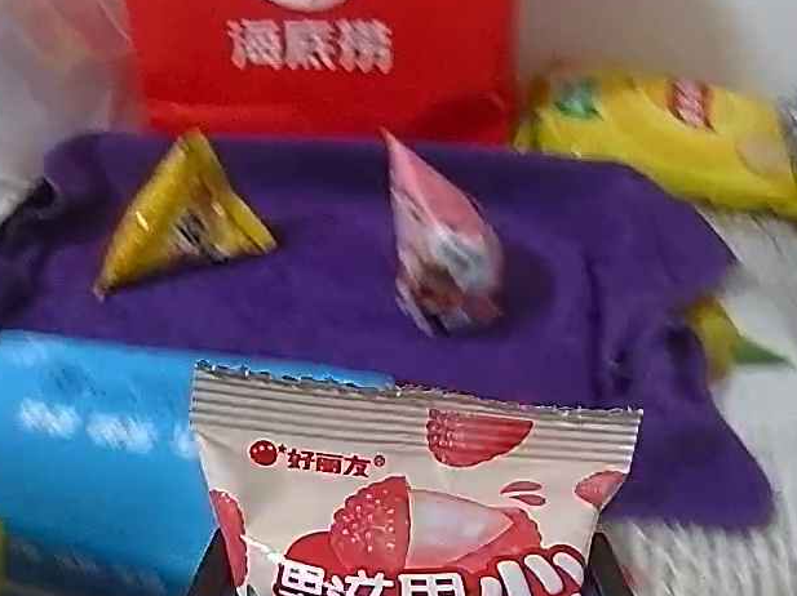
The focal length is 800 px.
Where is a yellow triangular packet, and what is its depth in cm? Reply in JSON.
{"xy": [180, 227], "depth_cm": 37.3}
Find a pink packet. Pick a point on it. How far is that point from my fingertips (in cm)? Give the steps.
Where the fingertips would meet: at (418, 568), depth ≈ 12.9 cm
Pink packet: at (438, 245), depth ≈ 31.5 cm
Ahead = object depth − fingertip depth = 31.5 − 12.9 = 18.6 cm
Right of the fingertips ≈ 0.9 cm
Down from the fingertips ≈ -7.8 cm
Straight-line distance = √(ahead² + right² + down²) = √(18.6² + 0.9² + (-7.8)²) = 20.2 cm
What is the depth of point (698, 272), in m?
0.36
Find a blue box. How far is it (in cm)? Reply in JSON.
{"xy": [63, 466], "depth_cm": 21.7}
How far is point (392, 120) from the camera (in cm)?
43.1
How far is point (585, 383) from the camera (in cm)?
30.9
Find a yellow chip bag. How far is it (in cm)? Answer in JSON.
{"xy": [664, 129], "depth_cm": 43.3}
